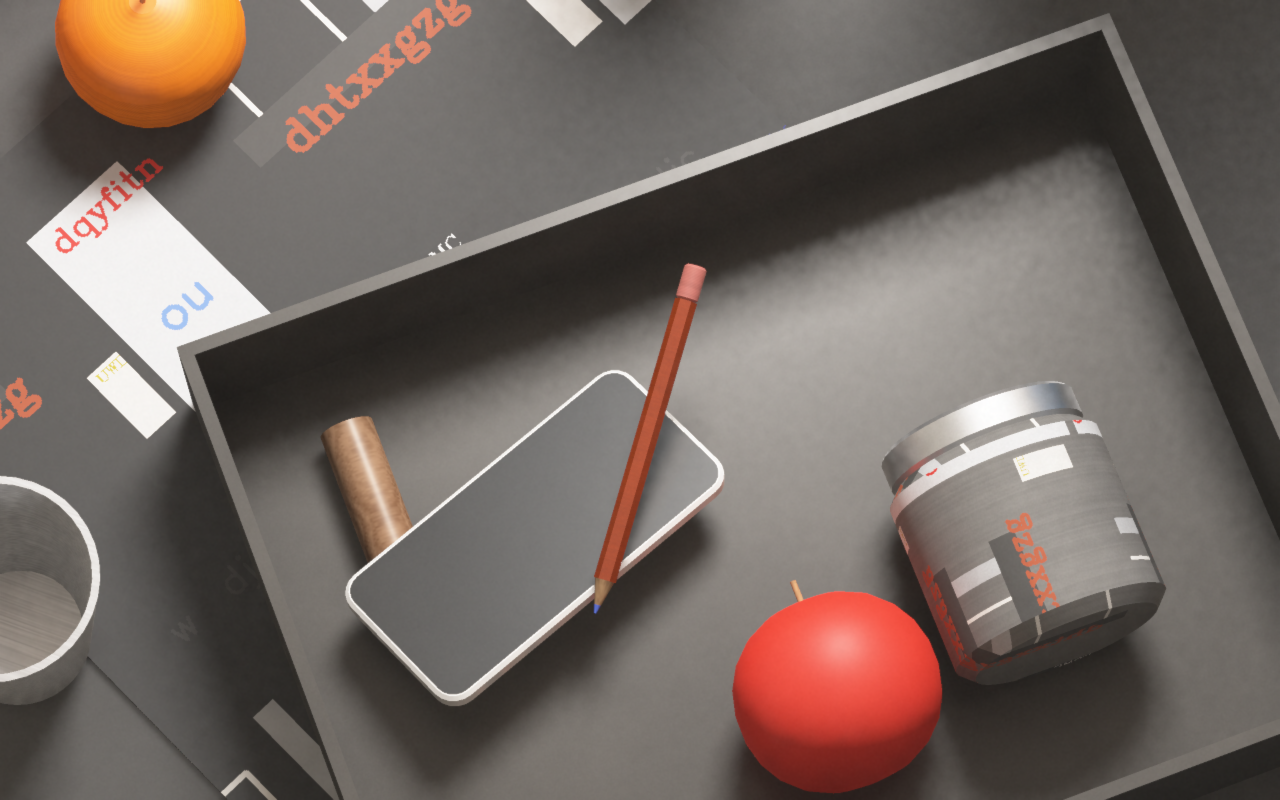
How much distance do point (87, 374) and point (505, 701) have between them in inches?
8.73

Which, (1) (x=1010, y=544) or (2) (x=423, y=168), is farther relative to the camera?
(2) (x=423, y=168)

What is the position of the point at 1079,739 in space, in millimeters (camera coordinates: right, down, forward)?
(177, 137, 2014)

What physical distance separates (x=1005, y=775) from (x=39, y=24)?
51.4 cm

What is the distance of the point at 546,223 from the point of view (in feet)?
6.565

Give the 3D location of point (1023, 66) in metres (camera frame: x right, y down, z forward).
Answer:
(0.156, -0.135, 2.033)

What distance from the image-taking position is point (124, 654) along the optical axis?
2026 millimetres

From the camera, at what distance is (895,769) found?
196.7cm

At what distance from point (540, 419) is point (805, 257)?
130 millimetres

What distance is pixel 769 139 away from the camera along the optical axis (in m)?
2.012

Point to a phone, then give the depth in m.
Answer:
(527, 541), 2.004 m

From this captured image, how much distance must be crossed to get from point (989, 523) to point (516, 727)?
8.41 inches

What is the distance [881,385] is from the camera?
2057 millimetres

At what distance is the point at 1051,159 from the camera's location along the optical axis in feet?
6.843

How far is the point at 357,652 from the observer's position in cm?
202.4

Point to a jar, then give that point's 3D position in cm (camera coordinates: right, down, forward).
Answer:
(1020,533), at (14.8, 5.2, 194.7)

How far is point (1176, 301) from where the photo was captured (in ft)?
6.785
